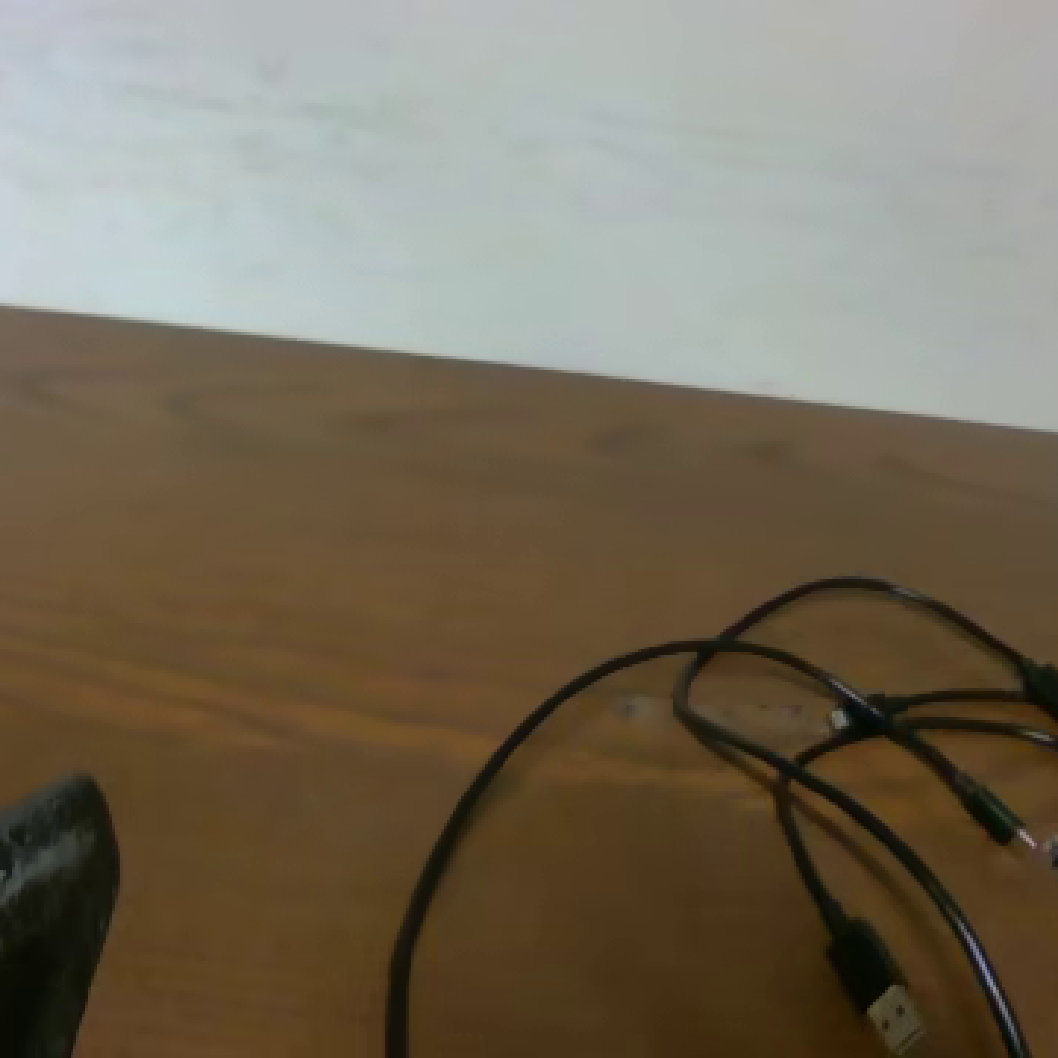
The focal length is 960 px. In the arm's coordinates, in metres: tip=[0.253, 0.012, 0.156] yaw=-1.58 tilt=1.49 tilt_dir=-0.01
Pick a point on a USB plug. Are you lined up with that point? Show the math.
USB plug: at (889, 1012)
Spot straight below the gripper: below the image
Gap right in the image ≈ 0.096 m
Gap up in the image ≈ 0.093 m
Image right, in the arm's axes = (cos(yaw), sin(yaw)) = (cos(-1.58), sin(-1.58)) = (-0.009, -1.000)
Image up, in the arm's axes = (-sin(yaw), cos(yaw)) = (1.000, -0.009)
Move = gap right * image right + gap up * image up = 0.096 * (-0.009, -1.000) + 0.093 * (1.000, -0.009) = (0.092, -0.097) m
New position = tip + move = (0.253, 0.012) + (0.092, -0.097) = (0.345, -0.085) m
Distance to move = sqrt(0.092^2 + (-0.097)^2) = 0.134 m
Lined up (within 0.02 m)? 0.134 >= 0.02, so no
